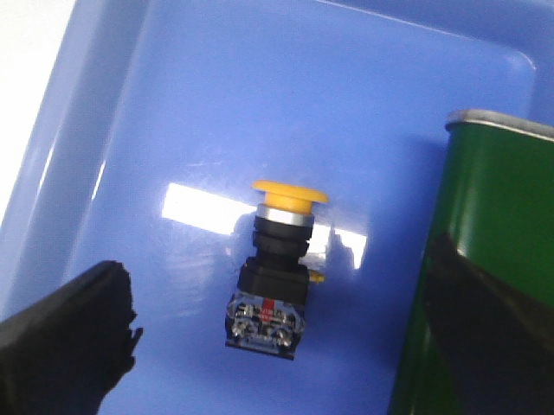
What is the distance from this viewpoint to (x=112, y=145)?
23.7 centimetres

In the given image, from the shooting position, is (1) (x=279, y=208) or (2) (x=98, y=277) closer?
(2) (x=98, y=277)

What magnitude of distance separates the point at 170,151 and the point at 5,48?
0.369ft

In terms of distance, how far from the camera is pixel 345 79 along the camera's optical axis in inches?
9.47

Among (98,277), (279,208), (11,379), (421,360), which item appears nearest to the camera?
(11,379)

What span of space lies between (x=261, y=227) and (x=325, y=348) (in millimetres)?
77

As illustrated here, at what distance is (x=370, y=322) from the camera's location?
228mm

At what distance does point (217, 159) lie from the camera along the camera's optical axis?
0.237 m

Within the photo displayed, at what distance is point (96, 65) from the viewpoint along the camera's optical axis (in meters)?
0.219

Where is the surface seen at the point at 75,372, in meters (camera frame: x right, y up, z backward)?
(-0.041, -0.037, -0.086)

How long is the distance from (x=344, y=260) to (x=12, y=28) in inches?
9.09

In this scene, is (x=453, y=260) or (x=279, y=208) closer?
(x=453, y=260)

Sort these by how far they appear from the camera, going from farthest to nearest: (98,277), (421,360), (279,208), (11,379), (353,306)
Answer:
(353,306)
(279,208)
(421,360)
(98,277)
(11,379)

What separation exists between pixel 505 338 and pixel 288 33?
0.669ft

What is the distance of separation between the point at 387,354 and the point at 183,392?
0.357ft

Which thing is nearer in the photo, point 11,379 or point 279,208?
point 11,379

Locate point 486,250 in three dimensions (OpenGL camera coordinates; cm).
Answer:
(8.0, -2.4, -16.4)

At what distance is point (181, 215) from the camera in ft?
0.766

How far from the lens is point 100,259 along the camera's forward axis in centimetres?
23.0

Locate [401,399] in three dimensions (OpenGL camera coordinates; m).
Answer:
(0.047, -0.081, -0.164)

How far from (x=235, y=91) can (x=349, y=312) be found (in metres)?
0.137

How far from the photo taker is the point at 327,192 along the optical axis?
235 millimetres

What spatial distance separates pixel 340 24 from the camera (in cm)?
24.4
